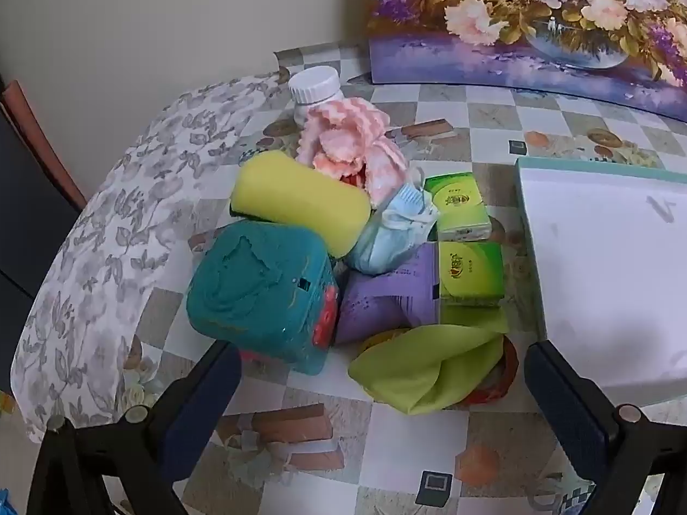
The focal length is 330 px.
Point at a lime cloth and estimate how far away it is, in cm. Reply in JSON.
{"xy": [423, 370], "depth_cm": 18.0}
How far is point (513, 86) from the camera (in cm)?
41.6
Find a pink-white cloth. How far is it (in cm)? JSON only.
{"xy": [342, 140], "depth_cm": 26.6}
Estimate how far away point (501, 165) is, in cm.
32.8
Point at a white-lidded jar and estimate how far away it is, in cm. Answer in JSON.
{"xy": [315, 86], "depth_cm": 27.8}
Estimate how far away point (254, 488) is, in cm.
17.9
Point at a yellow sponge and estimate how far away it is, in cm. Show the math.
Position in the image: (275, 189)
Edge pixels: (238, 173), (362, 229)
Size in the image = sqrt((362 - 238)^2 + (229 - 173)^2) = 136 px
Real size: about 9.3 cm
Distance = focal length * real size / size in the image = 330 * 9.3 / 136 = 22.6 cm
